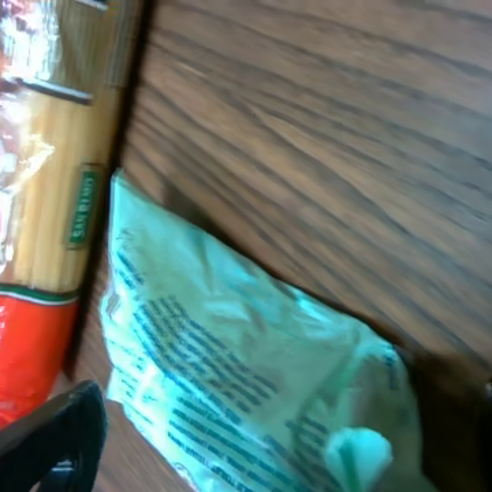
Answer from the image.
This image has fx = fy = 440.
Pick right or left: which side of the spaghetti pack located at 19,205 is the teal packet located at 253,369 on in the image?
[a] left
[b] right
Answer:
b
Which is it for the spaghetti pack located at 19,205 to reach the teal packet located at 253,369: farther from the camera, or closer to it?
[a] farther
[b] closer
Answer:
b
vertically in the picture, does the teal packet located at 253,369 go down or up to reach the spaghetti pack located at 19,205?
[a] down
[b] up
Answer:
b
